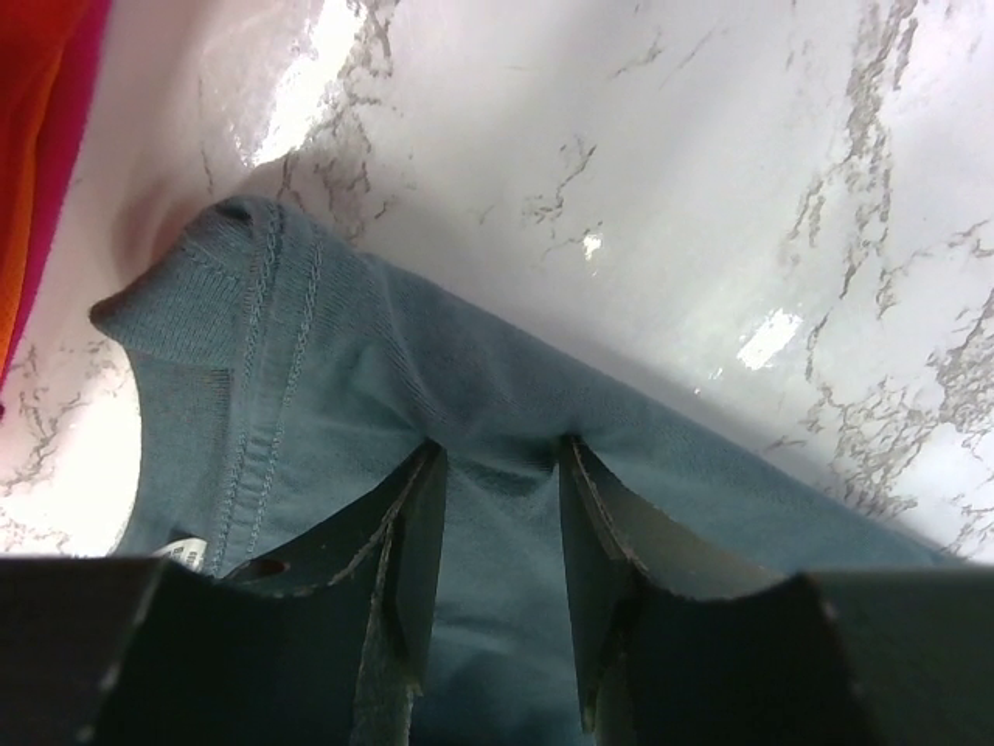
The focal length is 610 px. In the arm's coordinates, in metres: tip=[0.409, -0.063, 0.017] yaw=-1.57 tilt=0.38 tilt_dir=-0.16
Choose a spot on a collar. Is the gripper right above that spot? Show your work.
Collar: pixel (235, 311)
Spot straight below the gripper: (498, 448)
Gap right in the picture ~ -0.051 m
Gap up in the picture ~ 0.042 m
Picture right, in the arm's axes = (cos(yaw), sin(yaw)) = (cos(-1.57), sin(-1.57)) = (0.001, -1.000)
Picture up, in the arm's axes = (-sin(yaw), cos(yaw)) = (1.000, 0.001)
Move = gap right * picture right + gap up * picture up = -0.051 * (0.001, -1.000) + 0.042 * (1.000, 0.001) = (0.042, 0.051) m
New position = tip + move = (0.409, -0.063) + (0.042, 0.051) = (0.451, -0.012) m
Length of the move = sqrt(0.042**2 + 0.051**2) = 0.066 m
Lined up (within 0.02 m)? 0.066 >= 0.02, so no
